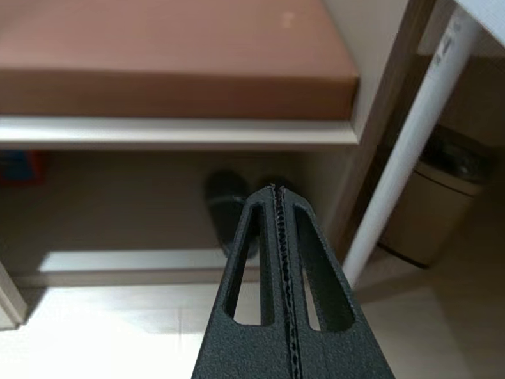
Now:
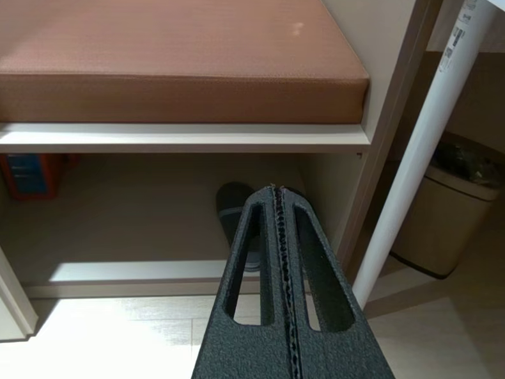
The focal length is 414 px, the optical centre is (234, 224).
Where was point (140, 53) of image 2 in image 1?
[127, 46]
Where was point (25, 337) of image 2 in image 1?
[15, 326]
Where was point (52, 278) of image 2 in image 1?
[41, 268]
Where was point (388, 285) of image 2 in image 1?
[374, 273]
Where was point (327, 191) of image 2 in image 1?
[315, 183]
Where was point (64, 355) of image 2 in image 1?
[55, 344]
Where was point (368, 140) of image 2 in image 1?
[356, 139]
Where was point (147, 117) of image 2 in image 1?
[135, 112]
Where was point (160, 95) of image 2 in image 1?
[148, 90]
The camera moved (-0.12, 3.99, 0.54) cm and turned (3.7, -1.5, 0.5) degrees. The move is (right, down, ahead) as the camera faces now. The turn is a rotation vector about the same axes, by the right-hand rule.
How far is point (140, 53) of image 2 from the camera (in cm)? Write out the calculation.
In image 1: (127, 46)
Lens distortion: small
Corrected for the turn = (127, 46) rotated by (-3.7, 1.5, -0.5) degrees = (140, 79)
Disparity in y = 79 - 53 = 26 px
Pixels from centre = 79 - 224 = -145 px
Depth = (focal length * move down - pixels from centre * move ahead) / disparity = (414 * 3.99 - (-145) * 0.54) / 26 = (1651.86 - (-78.3)) / 26 = 1730.16 / 26 = 66.5 cm
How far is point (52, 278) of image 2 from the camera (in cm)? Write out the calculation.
In image 1: (41, 268)
Lens distortion: small
Corrected for the turn = (41, 268) rotated by (-3.7, 1.5, -0.5) degrees = (53, 296)
Disparity in y = 296 - 278 = 18 px
Pixels from centre = 296 - 224 = 72 px
Depth = (focal length * move down - pixels from centre * move ahead) / disparity = (414 * 3.99 - 72 * 0.54) / 18 = (1651.86 - 38.88) / 18 = 1612.98 / 18 = 89.6 cm
